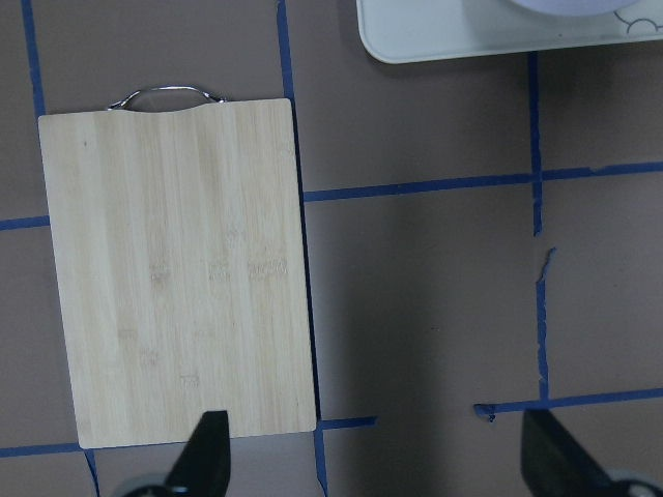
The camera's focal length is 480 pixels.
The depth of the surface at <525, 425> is fourteen centimetres.
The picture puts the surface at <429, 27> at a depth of forty-six centimetres.
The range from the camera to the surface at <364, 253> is forty-eight centimetres.
